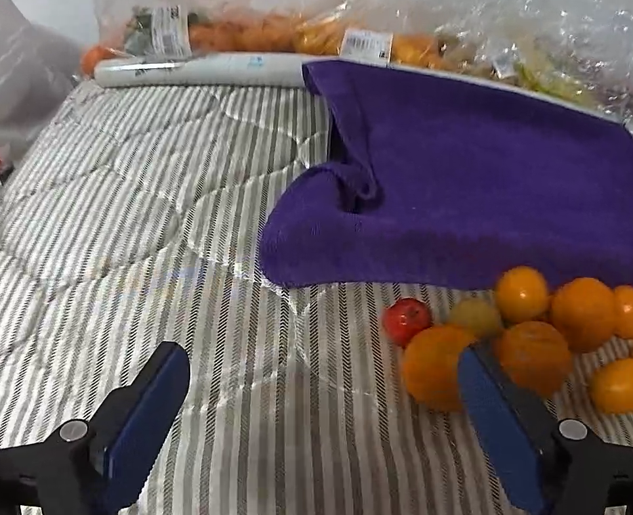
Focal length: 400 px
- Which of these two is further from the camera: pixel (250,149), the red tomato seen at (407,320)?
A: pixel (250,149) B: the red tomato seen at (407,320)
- A: pixel (250,149)
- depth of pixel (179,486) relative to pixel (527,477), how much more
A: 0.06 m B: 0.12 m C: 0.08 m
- C: 0.08 m
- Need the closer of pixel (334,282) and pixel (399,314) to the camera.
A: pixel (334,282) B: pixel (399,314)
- B: pixel (399,314)
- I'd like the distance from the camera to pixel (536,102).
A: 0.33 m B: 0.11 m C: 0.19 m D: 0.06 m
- A: 0.33 m
